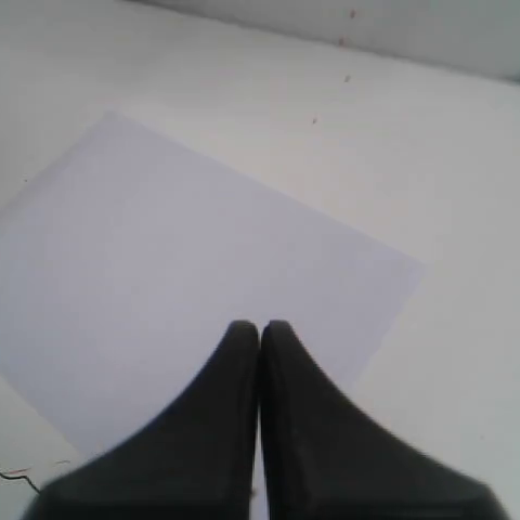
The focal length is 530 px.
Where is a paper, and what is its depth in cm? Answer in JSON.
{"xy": [96, 293], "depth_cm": 37.3}
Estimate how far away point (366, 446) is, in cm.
6.7
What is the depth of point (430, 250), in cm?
34.9
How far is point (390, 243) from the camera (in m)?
0.356
